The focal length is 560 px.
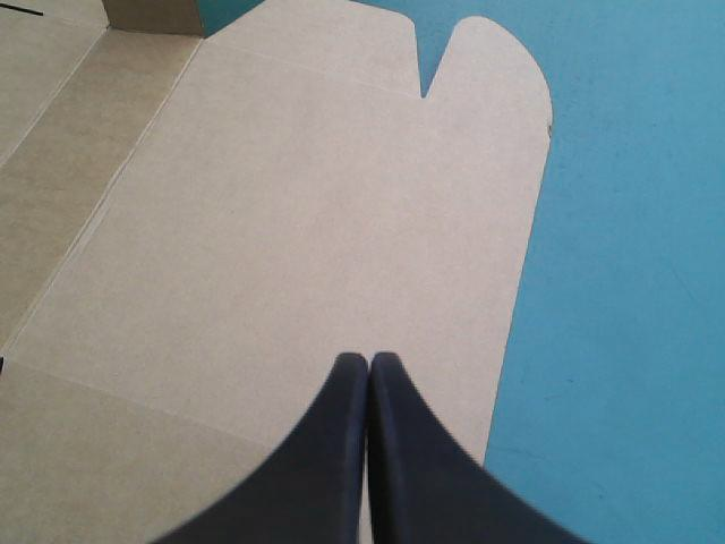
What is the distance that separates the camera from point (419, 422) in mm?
90

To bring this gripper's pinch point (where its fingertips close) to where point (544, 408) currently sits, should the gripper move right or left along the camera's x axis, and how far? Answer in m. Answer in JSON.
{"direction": "right", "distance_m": 0.105}

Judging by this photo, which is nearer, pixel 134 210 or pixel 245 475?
pixel 245 475

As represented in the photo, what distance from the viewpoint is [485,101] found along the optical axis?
1.440 feet

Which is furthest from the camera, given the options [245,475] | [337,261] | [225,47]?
[225,47]

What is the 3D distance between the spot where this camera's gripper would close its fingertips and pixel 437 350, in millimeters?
224

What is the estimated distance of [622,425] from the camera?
324 millimetres

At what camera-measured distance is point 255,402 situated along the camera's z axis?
0.320m

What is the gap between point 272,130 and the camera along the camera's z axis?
1.378ft

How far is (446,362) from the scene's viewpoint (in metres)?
0.336

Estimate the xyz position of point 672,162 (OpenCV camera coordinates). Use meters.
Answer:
(0.227, -0.060, 0.412)

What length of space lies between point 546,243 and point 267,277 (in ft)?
0.615

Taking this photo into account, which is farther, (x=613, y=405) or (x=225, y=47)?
(x=225, y=47)

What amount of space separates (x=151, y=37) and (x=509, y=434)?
406 millimetres

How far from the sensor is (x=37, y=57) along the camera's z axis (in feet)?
1.485

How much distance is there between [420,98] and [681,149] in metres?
0.196

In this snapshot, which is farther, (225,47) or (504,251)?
(225,47)

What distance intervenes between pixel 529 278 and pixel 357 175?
139 mm

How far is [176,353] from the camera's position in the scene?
1.091 ft

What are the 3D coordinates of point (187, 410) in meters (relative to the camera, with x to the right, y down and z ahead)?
(-0.098, 0.093, 0.317)

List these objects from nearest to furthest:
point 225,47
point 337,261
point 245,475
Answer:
point 245,475, point 337,261, point 225,47

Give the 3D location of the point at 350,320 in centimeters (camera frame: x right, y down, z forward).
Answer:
(-0.6, 4.6, 34.6)

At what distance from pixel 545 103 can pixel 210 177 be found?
0.261m

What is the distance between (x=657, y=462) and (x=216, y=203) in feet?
1.024

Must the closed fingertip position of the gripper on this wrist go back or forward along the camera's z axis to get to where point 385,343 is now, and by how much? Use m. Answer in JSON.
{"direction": "forward", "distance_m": 0.218}

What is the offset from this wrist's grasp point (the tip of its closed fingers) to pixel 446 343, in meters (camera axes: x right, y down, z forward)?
(0.051, 0.028, 0.219)

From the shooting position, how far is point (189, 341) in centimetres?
33.6
